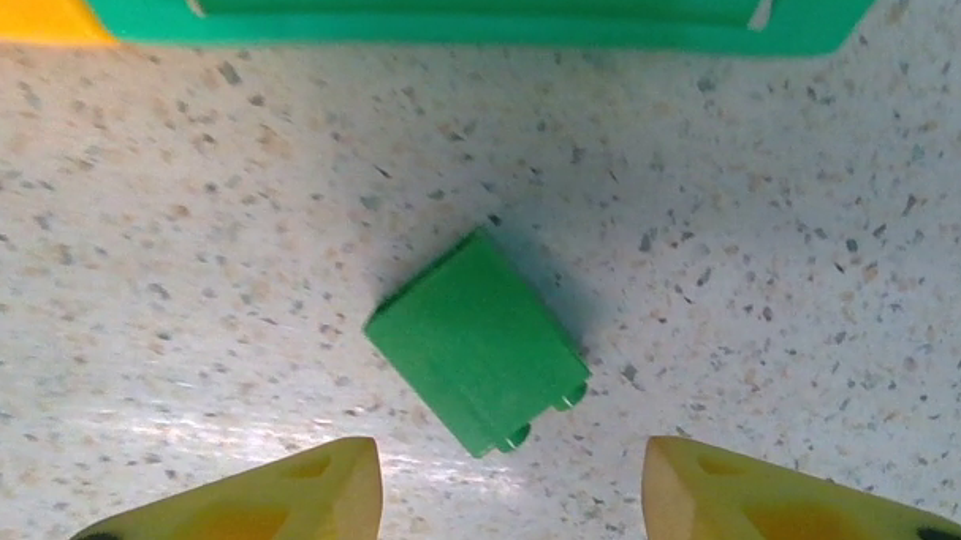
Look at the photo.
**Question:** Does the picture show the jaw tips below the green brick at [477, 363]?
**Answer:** yes

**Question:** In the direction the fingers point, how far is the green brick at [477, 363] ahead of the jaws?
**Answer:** 4 cm

